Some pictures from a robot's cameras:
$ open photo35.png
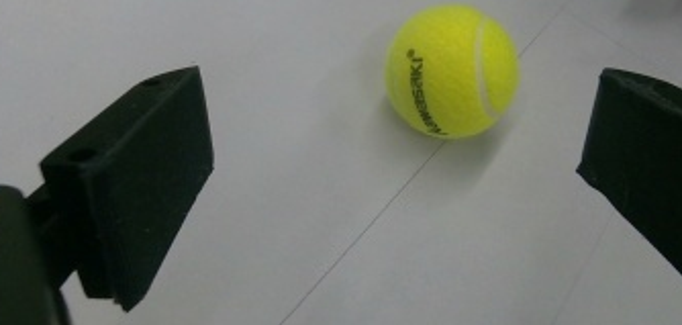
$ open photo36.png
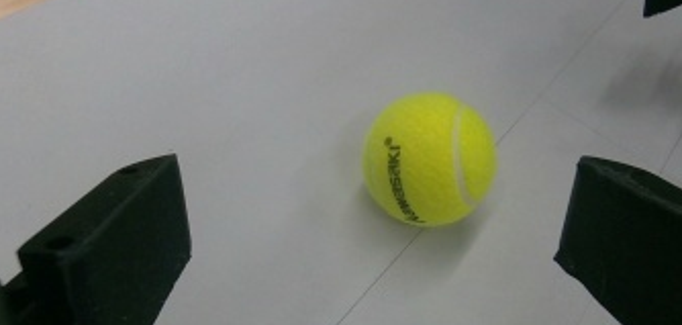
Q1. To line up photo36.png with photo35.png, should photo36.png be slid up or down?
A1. up

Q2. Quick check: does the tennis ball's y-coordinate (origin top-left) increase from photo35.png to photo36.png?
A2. yes

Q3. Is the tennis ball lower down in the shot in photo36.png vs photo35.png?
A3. yes

